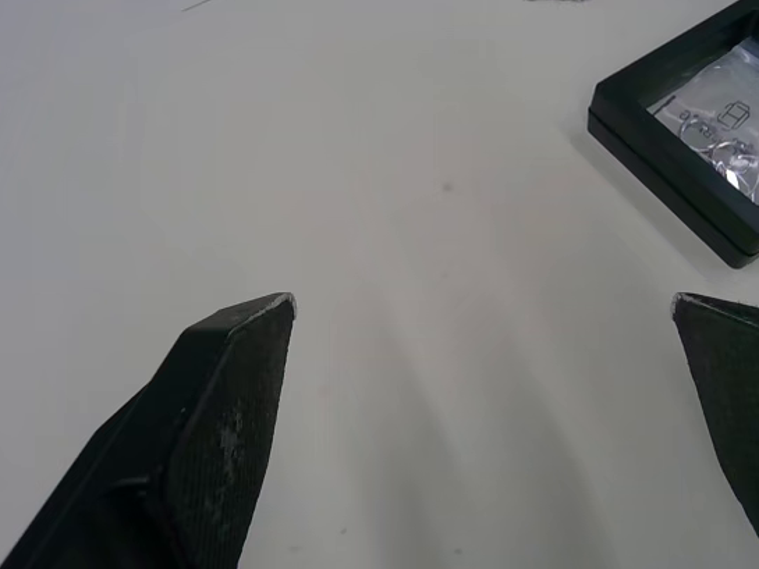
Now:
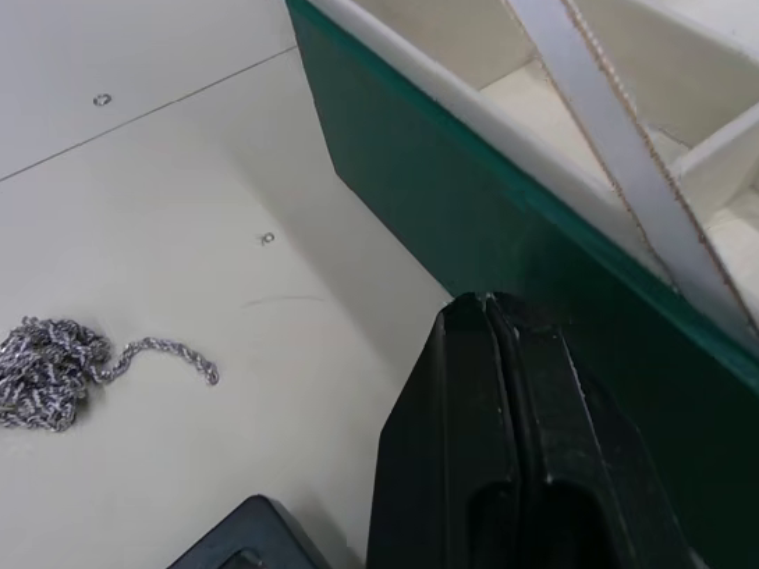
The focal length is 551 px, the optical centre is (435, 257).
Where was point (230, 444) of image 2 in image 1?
[691, 9]
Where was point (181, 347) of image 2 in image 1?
out of view
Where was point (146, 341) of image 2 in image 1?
out of view
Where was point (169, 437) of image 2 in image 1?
[651, 6]
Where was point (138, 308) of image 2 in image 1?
out of view
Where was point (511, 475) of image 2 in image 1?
on the gripper
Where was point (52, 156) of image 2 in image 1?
out of view
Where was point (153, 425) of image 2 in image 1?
[639, 0]
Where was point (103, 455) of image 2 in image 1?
[612, 12]
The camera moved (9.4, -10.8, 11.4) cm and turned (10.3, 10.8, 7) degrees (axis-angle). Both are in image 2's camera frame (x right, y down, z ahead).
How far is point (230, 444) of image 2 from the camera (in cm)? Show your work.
Same point in image 1: (691, 9)
Lens distortion: small
With the camera's turn undone = (691, 9) rotated by (-10.3, -10.8, -7) degrees = (540, 112)
Disparity in y = 112 − 444 = -332 px
Pixels from centre = 112 − 257 = -145 px
Depth = (focal length × move down − pixels from centre × move ahead) / disparity = (551 × (-10.8) − (-145) × 11.4) / (-332) = (-5950.8 − (-1653)) / (-332) = -4297.8 / (-332) = 12.9 cm
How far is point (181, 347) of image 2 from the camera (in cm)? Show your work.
Same point in image 1: out of view, so can't triangulate
Depth by eye ≈ 14.0 cm
